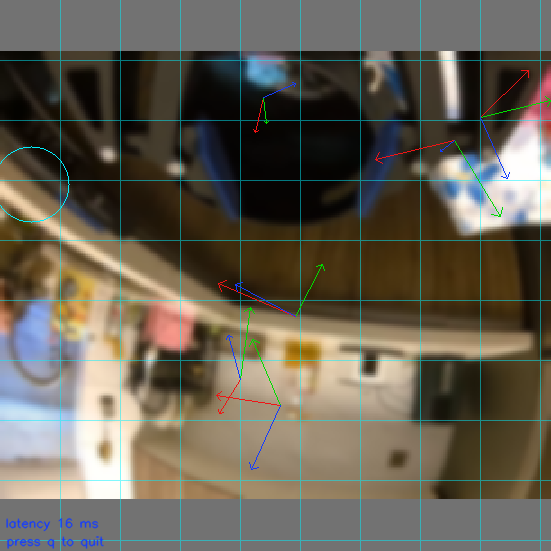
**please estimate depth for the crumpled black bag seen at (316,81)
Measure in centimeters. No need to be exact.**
The distance from the camera to the crumpled black bag seen at (316,81) is 33cm.

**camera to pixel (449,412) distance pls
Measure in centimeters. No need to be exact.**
Measured from the camera, pixel (449,412) is 69cm away.

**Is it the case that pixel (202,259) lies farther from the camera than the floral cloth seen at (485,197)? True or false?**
True

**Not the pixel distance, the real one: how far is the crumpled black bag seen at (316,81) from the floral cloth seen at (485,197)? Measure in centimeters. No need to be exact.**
The floral cloth seen at (485,197) lies at a distance from the crumpled black bag seen at (316,81) of about 34cm.

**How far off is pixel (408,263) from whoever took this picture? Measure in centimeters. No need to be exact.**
Pixel (408,263) sits 67cm from the camera.

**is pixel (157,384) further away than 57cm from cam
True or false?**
True

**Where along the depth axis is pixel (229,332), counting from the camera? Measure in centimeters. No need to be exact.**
Pixel (229,332) appears at a camera distance of 108cm.

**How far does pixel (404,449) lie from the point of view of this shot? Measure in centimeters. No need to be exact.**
The range from the camera to pixel (404,449) is 88cm.

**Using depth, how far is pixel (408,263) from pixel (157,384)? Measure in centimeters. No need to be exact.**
The actual distance between pixel (408,263) and pixel (157,384) is close to 111cm.

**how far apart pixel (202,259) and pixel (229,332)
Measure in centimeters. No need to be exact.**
Pixel (229,332) lies at a distance from pixel (202,259) of about 57cm.

